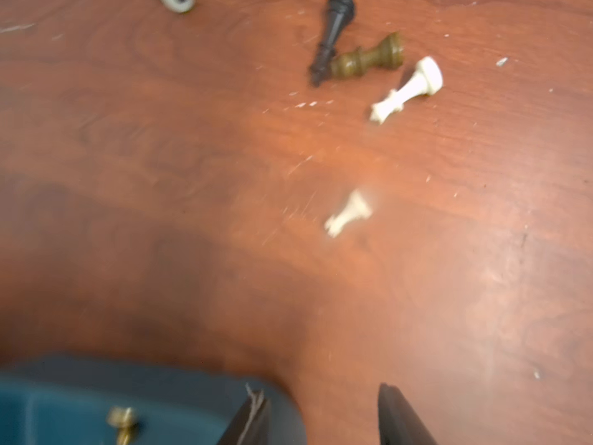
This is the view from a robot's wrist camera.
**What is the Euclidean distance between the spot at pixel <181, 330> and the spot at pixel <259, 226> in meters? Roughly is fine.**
0.09

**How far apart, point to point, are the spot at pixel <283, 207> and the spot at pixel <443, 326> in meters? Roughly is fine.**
0.13

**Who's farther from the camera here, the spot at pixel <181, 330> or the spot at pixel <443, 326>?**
spot at pixel <181, 330>

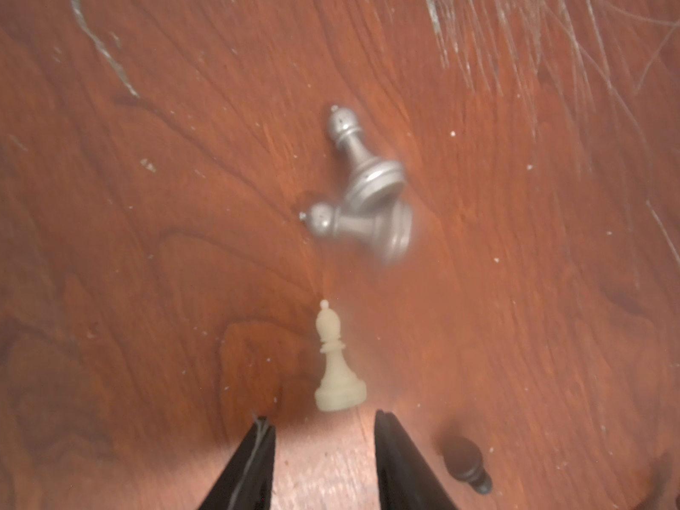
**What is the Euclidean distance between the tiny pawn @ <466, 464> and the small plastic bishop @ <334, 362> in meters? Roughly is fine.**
0.08

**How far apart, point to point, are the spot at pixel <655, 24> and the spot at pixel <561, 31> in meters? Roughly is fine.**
0.06

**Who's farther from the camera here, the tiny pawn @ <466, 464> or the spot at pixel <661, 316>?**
spot at pixel <661, 316>

